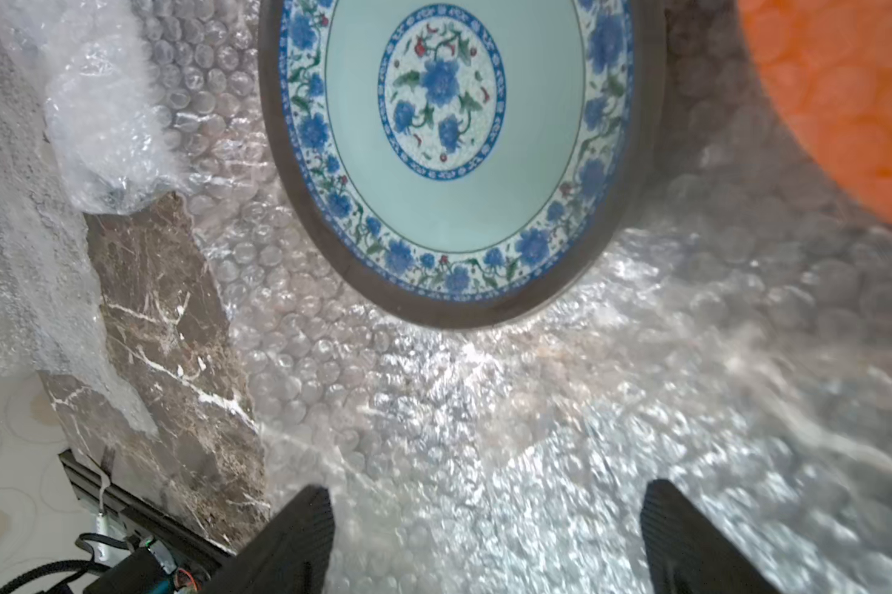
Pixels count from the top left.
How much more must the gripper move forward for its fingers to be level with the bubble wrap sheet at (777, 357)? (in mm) 35 mm
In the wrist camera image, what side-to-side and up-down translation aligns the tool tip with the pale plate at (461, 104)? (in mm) left 10 mm, up 73 mm
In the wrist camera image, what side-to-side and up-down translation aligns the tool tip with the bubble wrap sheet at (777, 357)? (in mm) right 85 mm, up 13 mm
